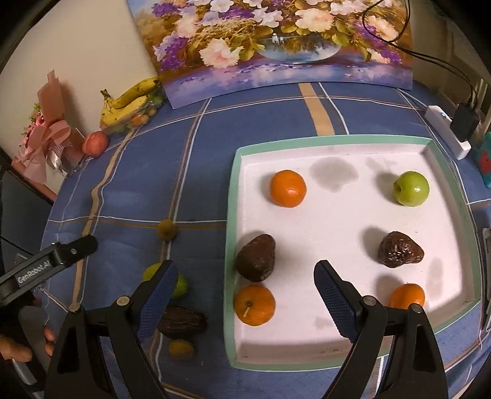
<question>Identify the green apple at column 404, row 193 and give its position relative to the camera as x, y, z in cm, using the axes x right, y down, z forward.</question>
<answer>(16.5, -1.8, 14.1)</answer>
